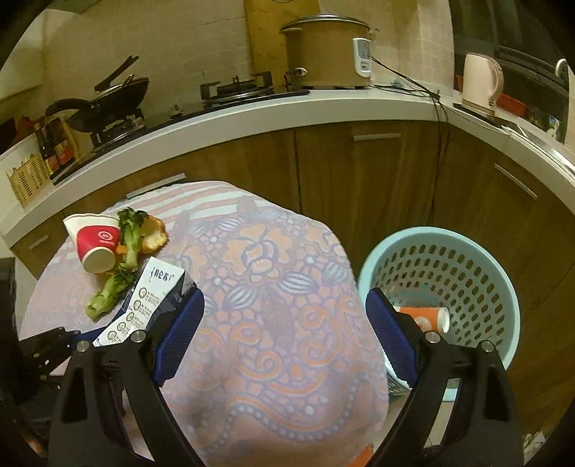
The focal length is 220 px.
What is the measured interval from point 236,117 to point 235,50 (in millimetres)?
623

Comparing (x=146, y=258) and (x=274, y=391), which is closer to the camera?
(x=274, y=391)

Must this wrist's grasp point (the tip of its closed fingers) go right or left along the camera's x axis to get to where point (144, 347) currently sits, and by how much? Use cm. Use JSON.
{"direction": "left", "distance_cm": 5.6}

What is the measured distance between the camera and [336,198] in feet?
1.77

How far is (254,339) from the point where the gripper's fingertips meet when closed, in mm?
74

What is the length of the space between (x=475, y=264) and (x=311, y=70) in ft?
1.95

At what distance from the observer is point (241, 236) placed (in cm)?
26.3

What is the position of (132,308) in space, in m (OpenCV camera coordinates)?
(-0.143, 0.069, 0.160)

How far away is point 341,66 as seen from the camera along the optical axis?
0.45m

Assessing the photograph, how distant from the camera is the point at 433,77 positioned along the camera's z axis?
68.9 centimetres

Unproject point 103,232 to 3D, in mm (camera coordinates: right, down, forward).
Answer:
(-236, -2, 213)

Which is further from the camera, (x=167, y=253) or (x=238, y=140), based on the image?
(x=238, y=140)

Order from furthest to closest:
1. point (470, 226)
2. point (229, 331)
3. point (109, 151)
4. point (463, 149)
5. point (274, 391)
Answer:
point (470, 226), point (463, 149), point (109, 151), point (229, 331), point (274, 391)

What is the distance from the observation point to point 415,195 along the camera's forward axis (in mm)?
610

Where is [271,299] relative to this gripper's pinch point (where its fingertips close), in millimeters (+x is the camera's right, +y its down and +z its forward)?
(-15, 25, 72)

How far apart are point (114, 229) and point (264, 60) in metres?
0.81

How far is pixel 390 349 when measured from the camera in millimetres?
80

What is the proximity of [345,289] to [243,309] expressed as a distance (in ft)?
0.32

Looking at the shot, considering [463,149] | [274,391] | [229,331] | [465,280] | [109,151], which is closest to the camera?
[274,391]

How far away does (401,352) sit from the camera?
2.78 inches

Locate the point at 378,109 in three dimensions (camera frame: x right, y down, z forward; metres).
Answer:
(0.198, -0.267, 0.392)

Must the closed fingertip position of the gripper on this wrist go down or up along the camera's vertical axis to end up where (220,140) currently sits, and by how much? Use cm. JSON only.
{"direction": "up", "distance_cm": 20.4}

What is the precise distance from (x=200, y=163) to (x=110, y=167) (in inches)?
7.54

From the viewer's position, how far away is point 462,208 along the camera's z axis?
18.91 inches

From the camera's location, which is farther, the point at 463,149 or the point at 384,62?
the point at 384,62

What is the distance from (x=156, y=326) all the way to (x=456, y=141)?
2.228 ft

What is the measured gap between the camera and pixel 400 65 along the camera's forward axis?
78.1 cm
